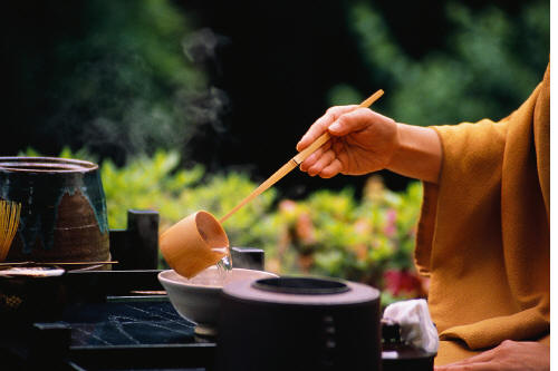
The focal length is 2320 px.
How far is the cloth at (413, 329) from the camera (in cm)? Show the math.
Endpoints: (382, 321), (433, 321)
True size ~ 5.3 cm
Size in the image = 433 - 382 = 51 px
Depth = focal length * true size / size in the image = 2320 * 5.3 / 51 = 241.1 cm
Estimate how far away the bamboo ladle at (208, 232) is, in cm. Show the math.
Endpoints: (159, 241), (383, 94)
True size ~ 28.5 cm
Size in the image = sqrt((383 - 159)**2 + (241 - 94)**2) = 268 px
Depth = focal length * true size / size in the image = 2320 * 28.5 / 268 = 246.7 cm
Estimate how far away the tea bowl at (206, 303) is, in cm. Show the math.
Endpoints: (157, 275), (274, 275)
True size ~ 12.3 cm
Size in the image = 274 - 157 = 117 px
Depth = focal length * true size / size in the image = 2320 * 12.3 / 117 = 243.9 cm
